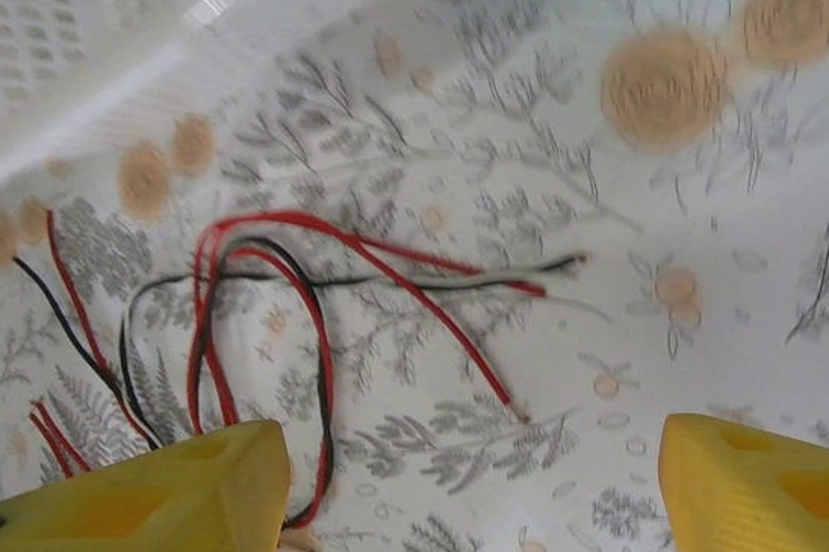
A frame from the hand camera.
1. Determine if the end effector, advanced 20 centimetres along its pointing direction, would still be short of the white basket at pixel (91, 59). Return JSON.
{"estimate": false}
2. The white basket at pixel (91, 59) sits on which side of the fingers, left or right? Return JSON.
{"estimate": "left"}
3. wrist cam says up or down from the gripper's centerline for the white basket at pixel (91, 59)? Return JSON.
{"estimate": "up"}
